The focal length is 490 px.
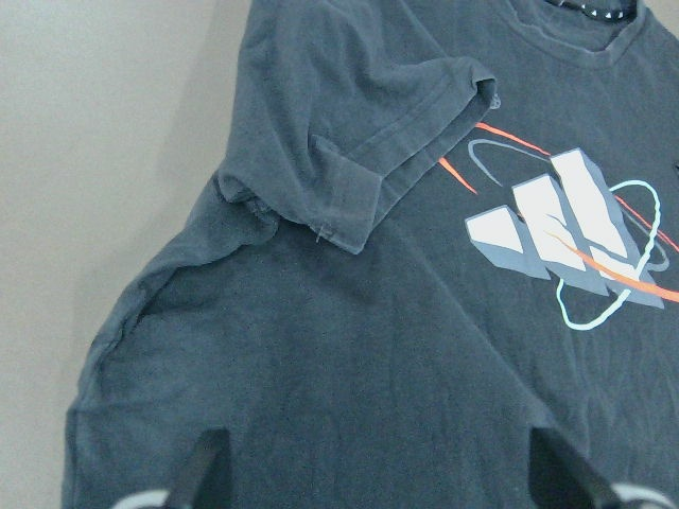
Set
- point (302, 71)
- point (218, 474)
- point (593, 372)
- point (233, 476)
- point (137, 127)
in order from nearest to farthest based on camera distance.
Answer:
1. point (218, 474)
2. point (233, 476)
3. point (137, 127)
4. point (302, 71)
5. point (593, 372)

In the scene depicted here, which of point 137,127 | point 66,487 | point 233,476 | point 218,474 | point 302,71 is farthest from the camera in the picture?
point 302,71

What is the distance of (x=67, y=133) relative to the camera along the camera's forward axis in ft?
0.756

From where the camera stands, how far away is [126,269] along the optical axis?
0.726 feet

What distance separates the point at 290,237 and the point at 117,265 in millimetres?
82

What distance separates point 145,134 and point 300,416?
15.7cm

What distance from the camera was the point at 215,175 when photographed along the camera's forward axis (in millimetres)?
245

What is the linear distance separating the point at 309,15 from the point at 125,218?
0.152 metres

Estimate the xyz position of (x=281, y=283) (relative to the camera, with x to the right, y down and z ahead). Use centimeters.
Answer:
(-2.9, 1.3, 24.6)

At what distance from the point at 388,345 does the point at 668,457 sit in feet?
0.708

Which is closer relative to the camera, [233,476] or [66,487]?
[66,487]

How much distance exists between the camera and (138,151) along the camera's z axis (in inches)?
9.51

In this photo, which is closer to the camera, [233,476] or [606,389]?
[233,476]

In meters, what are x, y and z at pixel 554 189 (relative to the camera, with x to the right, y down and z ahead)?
(0.155, -0.049, 0.357)

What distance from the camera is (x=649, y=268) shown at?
37.3 centimetres

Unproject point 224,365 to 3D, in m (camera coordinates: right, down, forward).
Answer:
(-0.052, 0.049, 0.221)

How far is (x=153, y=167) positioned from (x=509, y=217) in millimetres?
223

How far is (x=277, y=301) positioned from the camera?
241 millimetres

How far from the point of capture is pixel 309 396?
0.762 ft

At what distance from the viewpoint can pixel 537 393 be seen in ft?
0.948

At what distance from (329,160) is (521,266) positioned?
148mm

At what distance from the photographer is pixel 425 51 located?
33.8cm

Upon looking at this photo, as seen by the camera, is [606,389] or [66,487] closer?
[66,487]
